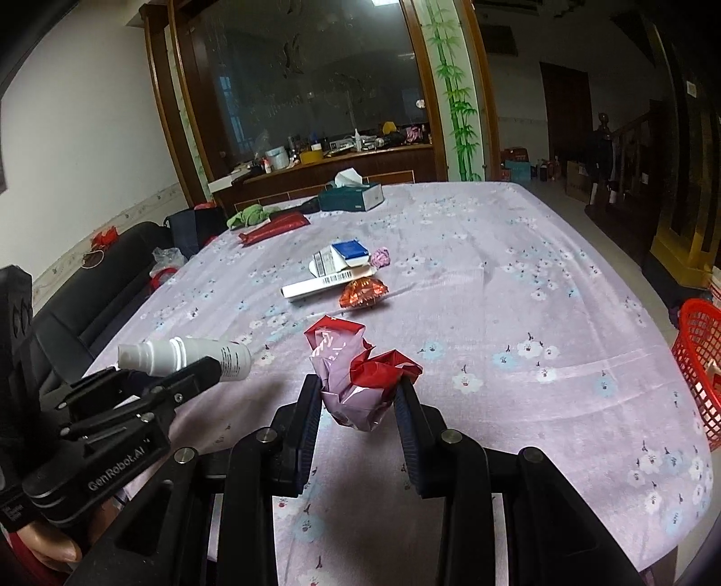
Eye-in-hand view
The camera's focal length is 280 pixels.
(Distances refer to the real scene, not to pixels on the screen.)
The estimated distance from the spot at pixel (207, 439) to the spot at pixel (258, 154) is 153 cm.
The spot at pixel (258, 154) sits 129 cm from the camera.
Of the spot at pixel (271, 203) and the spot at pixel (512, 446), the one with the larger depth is the spot at pixel (271, 203).
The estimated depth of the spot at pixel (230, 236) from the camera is 70 cm.
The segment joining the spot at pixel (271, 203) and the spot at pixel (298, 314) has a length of 113 cm.
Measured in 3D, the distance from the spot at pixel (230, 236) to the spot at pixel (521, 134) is 455 cm.
